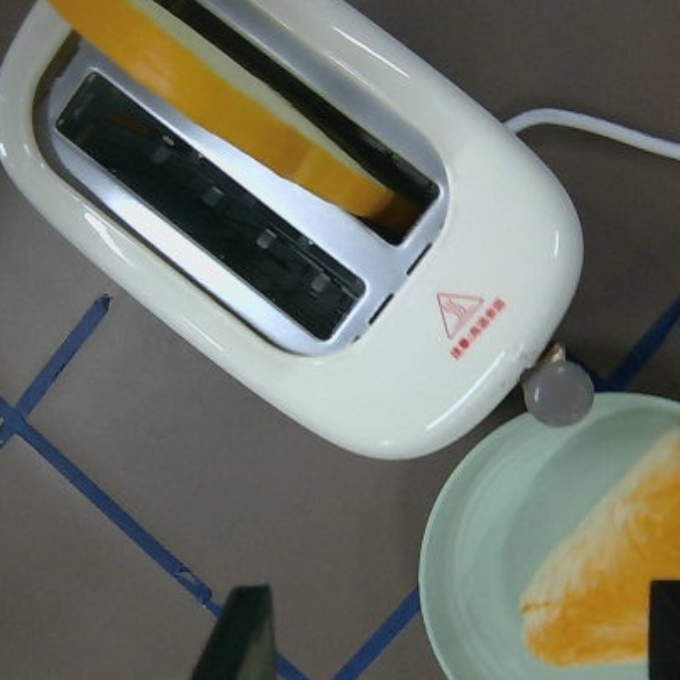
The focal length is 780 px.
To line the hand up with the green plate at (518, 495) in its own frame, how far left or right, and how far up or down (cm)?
5.0 cm right, 5.3 cm down.
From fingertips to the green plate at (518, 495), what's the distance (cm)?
26.2 cm.
